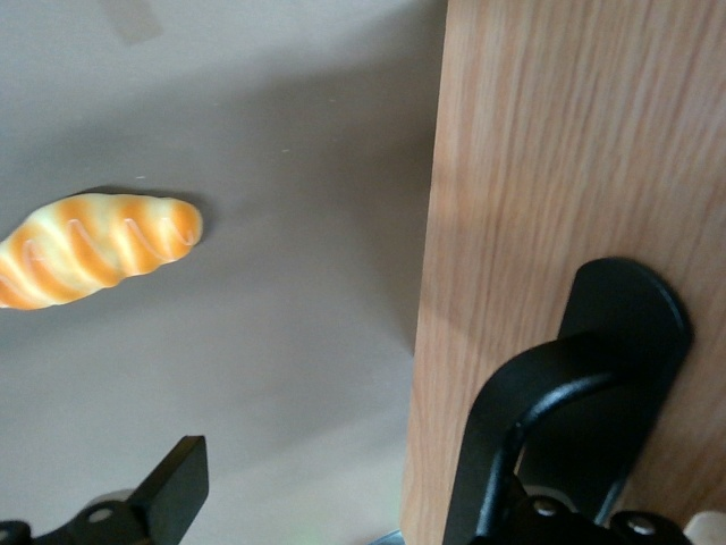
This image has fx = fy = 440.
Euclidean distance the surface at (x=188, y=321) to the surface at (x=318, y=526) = 13.6 inches
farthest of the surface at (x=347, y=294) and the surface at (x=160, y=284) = the surface at (x=347, y=294)
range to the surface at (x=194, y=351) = 14.5 inches
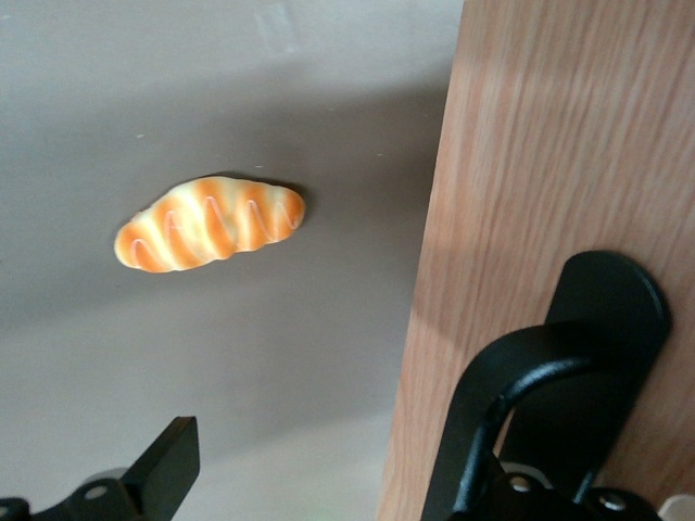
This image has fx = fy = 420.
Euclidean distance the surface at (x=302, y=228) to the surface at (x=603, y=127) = 10.5 inches
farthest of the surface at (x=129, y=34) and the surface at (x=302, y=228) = the surface at (x=302, y=228)
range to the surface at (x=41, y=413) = 14.4 inches
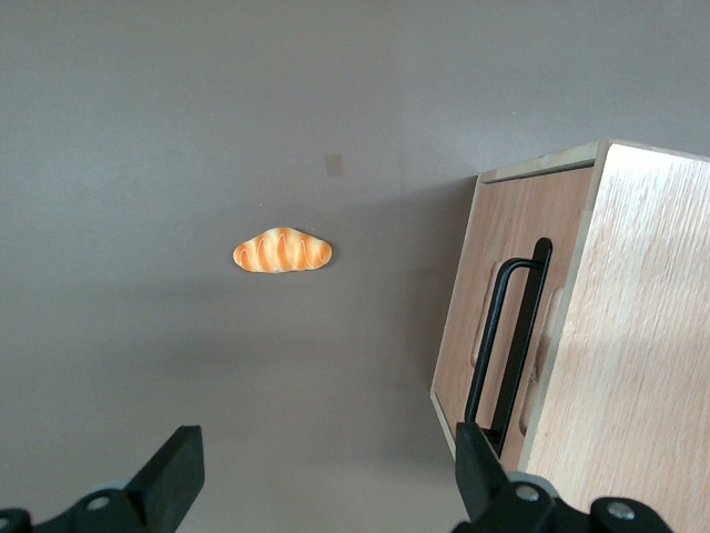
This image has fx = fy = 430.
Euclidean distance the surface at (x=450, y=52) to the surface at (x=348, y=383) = 19.6 inches
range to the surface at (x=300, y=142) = 23.9 inches
